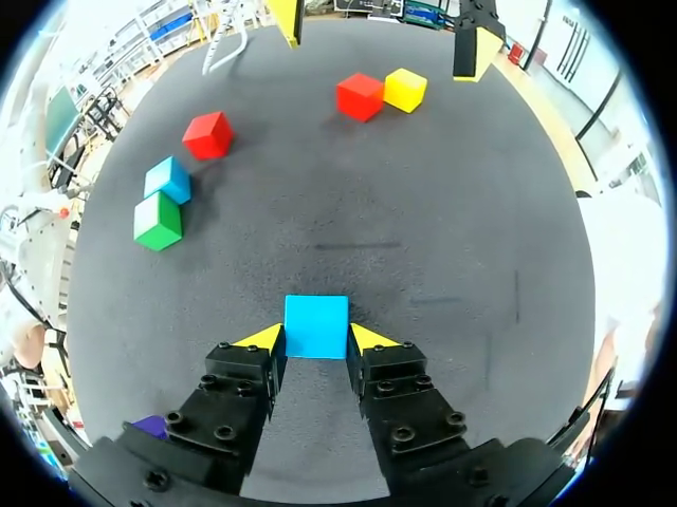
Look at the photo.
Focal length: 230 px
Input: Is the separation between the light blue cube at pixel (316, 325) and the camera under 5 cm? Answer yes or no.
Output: No.
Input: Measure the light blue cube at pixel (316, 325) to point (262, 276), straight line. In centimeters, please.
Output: Around 5.6 cm.
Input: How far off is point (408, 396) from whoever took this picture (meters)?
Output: Around 0.055 m.
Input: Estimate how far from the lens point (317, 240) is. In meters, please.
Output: Around 0.140 m.
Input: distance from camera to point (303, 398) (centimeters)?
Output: Around 11.0 cm.
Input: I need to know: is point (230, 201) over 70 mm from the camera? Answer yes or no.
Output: Yes.
